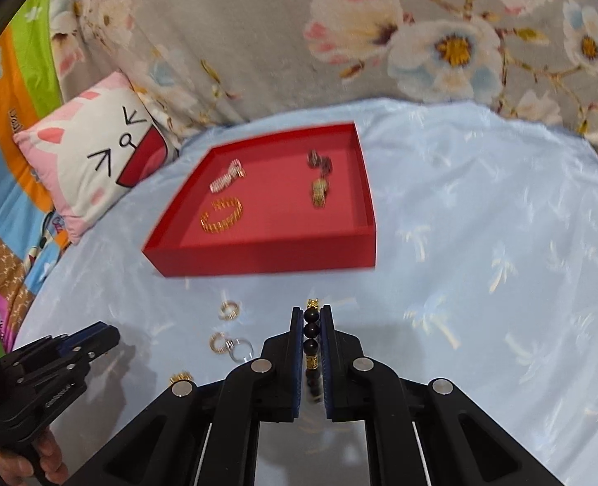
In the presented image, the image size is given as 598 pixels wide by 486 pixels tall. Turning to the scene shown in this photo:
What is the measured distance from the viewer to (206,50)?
0.39 m

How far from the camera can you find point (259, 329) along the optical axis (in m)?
0.21

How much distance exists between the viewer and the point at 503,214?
8.79 inches

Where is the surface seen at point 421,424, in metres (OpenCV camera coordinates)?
(0.037, 0.055, 0.057)

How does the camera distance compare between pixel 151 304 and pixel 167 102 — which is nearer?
pixel 151 304

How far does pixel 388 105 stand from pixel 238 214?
34.7 cm

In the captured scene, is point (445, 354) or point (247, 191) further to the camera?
point (247, 191)

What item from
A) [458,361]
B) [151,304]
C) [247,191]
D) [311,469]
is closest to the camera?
[311,469]

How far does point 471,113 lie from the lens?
348mm

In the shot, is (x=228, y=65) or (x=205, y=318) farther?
(x=228, y=65)

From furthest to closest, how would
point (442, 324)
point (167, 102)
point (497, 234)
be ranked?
1. point (167, 102)
2. point (497, 234)
3. point (442, 324)

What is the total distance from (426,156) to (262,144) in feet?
0.85

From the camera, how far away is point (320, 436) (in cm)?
13.7

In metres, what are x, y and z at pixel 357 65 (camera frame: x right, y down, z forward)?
(0.101, -0.330, 0.379)

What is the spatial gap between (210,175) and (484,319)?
1.368ft

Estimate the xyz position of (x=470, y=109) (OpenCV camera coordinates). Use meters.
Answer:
(0.314, -0.255, 0.350)

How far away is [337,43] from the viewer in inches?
13.78

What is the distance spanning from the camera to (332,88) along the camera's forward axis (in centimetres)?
43.9

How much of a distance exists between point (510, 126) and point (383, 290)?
43.9 centimetres

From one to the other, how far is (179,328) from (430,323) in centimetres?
23.1

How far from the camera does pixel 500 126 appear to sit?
1.067 feet

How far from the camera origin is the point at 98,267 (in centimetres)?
33.2

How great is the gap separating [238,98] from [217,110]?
0.228 feet
